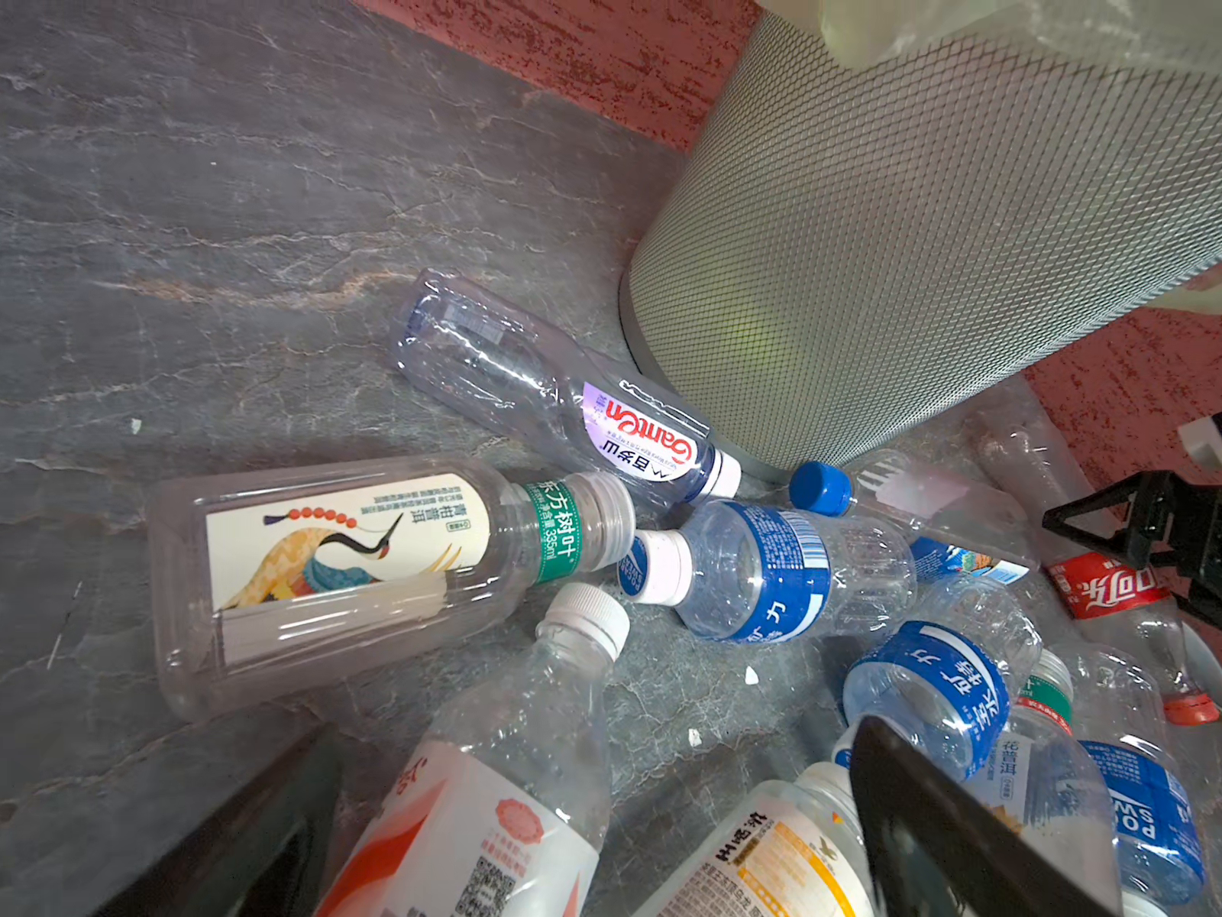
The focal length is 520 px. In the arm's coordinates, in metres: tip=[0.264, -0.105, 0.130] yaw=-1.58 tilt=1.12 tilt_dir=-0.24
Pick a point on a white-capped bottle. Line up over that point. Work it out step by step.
White-capped bottle: pixel (487, 829)
Spot straight below the gripper: (491, 781)
Gap right in the picture ≈ -0.001 m
Gap up in the picture ≈ -0.010 m
Picture right, in the arm's axes = (cos(yaw), sin(yaw)) = (cos(-1.58), sin(-1.58)) = (-0.009, -1.000)
Picture up, in the arm's axes = (-sin(yaw), cos(yaw)) = (1.000, -0.009)
Move = gap right * picture right + gap up * picture up = -0.001 * (-0.009, -1.000) + (-0.010) * (1.000, -0.009) = (-0.010, 0.001) m
Goal = tip + move = (0.264, -0.105) + (-0.010, 0.001) = (0.254, -0.104) m
Distance to move = sqrt((-0.010)^2 + 0.001^2) = 0.010 m
Already lined up (within 0.02 m)? 0.010 < 0.02, so yes
